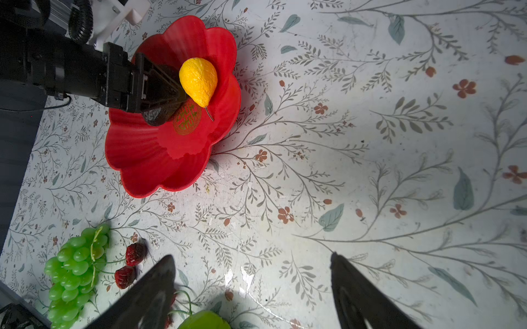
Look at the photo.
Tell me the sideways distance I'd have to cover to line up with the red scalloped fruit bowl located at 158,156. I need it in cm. 15.6 centimeters to the left
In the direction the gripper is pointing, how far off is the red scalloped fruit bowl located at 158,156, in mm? 214 millimeters
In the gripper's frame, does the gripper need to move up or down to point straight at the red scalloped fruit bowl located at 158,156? down
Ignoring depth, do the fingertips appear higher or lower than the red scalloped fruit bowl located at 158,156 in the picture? lower
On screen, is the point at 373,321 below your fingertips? yes
